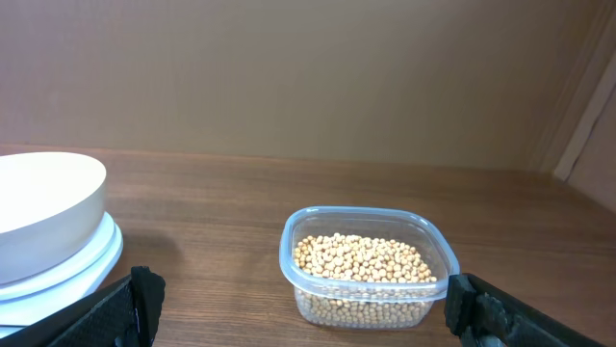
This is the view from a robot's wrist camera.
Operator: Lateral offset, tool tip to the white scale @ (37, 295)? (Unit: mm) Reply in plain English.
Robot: Centering the tool tip on the white scale @ (37, 295) calls for a sideways translation of 238 mm left.
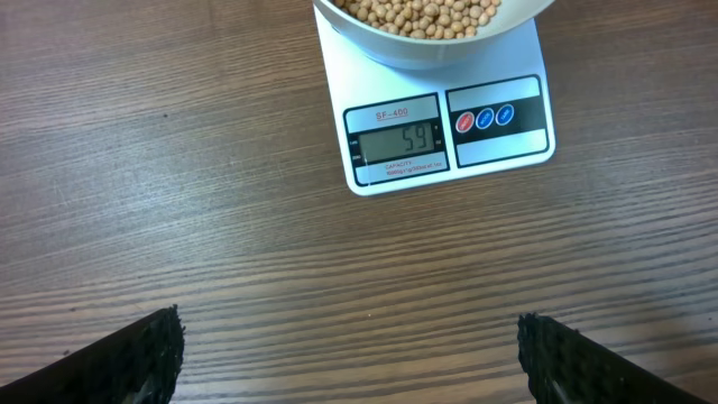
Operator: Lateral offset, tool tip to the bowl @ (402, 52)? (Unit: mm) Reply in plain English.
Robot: Centering the tool tip on the bowl @ (402, 52) calls for a sideways translation of 23 mm right.
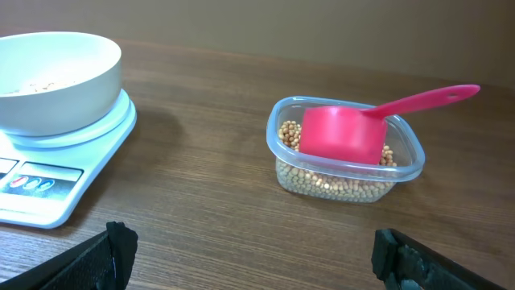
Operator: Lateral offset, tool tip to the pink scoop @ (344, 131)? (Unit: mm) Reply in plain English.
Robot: Centering the tool tip on the pink scoop @ (344, 131) calls for a sideways translation of 82 mm right.
